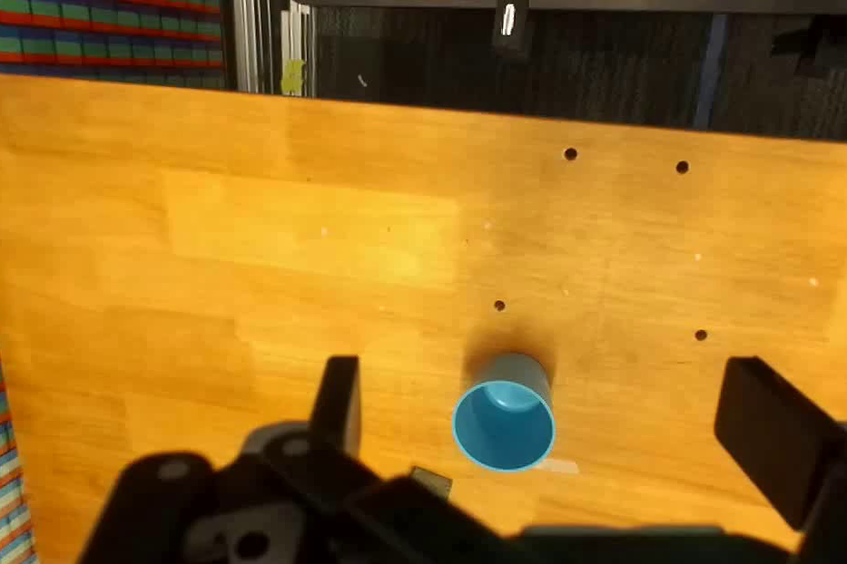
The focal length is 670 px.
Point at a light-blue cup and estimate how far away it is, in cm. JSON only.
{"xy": [501, 415], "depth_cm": 58.1}
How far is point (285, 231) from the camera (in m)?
0.587
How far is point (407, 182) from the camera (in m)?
0.544
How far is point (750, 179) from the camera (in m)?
0.478
